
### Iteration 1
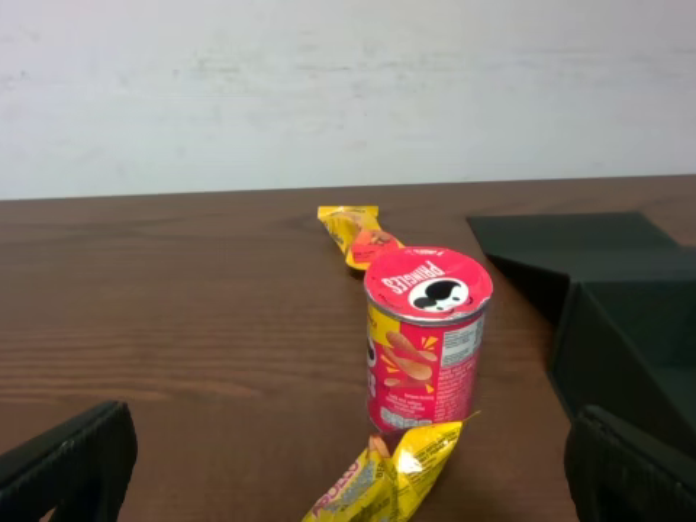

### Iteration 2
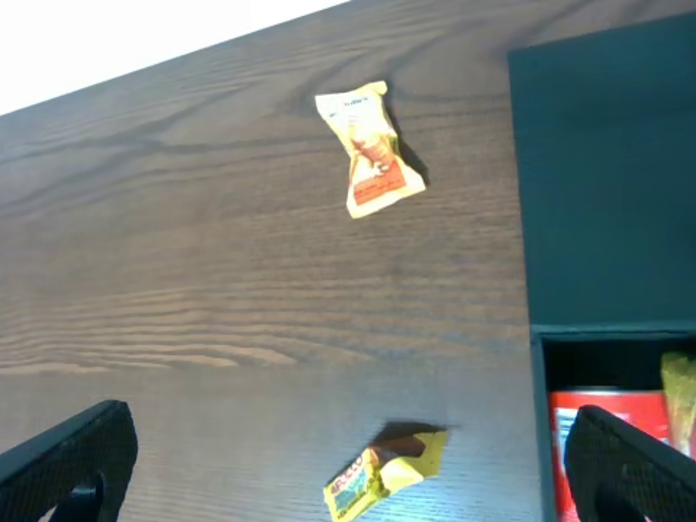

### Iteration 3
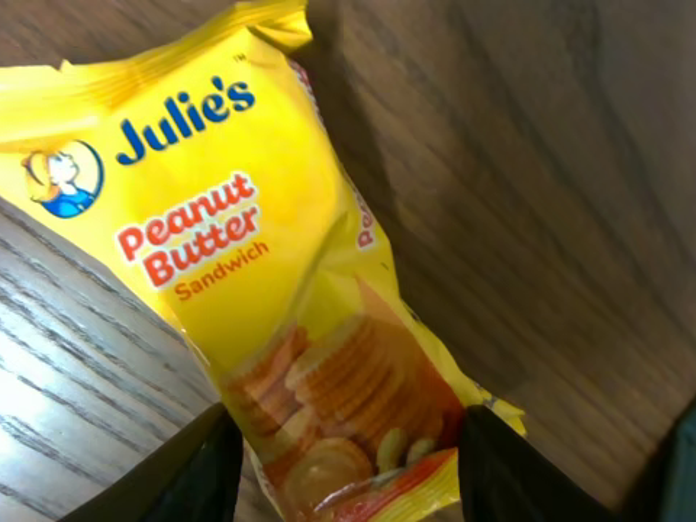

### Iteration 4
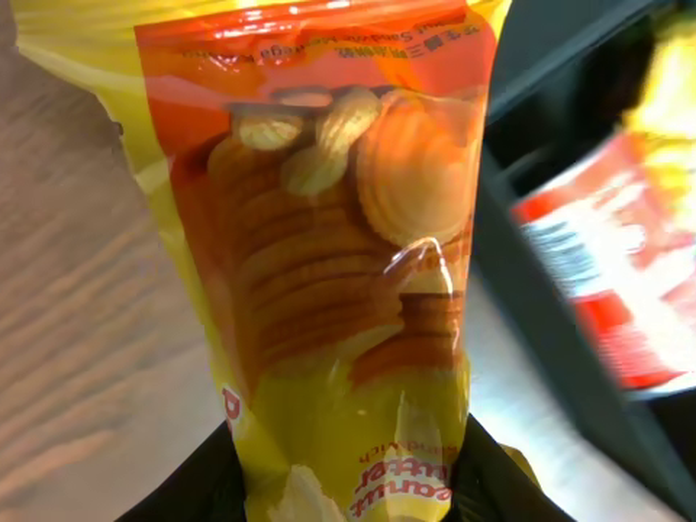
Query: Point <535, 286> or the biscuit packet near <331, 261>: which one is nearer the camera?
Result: biscuit packet near <331, 261>
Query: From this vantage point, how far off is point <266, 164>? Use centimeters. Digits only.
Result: 6.2
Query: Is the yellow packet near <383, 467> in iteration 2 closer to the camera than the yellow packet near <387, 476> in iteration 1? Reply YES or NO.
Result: NO.
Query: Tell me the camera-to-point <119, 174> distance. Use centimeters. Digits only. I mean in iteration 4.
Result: 21.1
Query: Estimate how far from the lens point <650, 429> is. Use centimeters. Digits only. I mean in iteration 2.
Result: 26.0
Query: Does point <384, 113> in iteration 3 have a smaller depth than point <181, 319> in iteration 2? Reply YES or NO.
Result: YES.
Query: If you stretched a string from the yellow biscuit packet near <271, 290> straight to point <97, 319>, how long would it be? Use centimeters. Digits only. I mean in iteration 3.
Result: 5.0
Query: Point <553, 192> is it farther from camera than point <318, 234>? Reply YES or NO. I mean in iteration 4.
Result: YES.
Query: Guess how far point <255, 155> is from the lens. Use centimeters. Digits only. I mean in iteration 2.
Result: 47.2
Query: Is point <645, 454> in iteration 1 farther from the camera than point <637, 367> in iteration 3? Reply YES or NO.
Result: NO.
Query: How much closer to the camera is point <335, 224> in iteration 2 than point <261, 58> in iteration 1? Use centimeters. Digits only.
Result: 12.9
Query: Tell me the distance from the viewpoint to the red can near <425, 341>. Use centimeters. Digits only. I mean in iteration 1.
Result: 23.4
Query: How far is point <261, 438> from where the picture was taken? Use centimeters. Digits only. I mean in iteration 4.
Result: 6.6
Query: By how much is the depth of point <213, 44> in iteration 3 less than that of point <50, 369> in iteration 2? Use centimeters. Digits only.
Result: 44.3
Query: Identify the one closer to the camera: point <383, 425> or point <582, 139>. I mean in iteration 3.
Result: point <383, 425>
